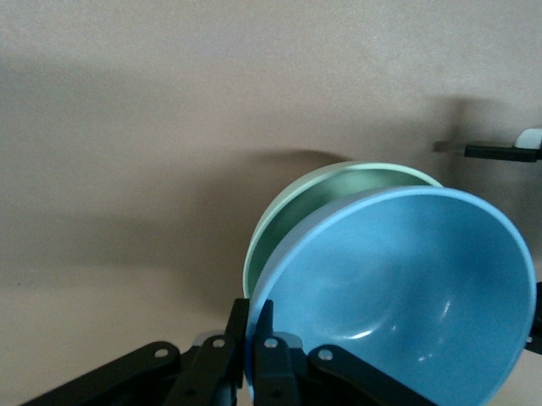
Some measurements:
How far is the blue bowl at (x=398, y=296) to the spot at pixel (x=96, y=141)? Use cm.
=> about 20.3 cm
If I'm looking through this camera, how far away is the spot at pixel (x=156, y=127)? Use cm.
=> about 19.6 cm
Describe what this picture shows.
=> A light blue bowl sits in front of a pale green bowl on a plain, light surface, with black gripper parts at the bottom edge.
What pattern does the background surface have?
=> None, it's plain with soft shadows
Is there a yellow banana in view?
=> No, there is no yellow banana in view.
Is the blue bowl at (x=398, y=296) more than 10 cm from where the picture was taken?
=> yes
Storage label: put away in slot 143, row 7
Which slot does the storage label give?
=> The label gives slot 143.
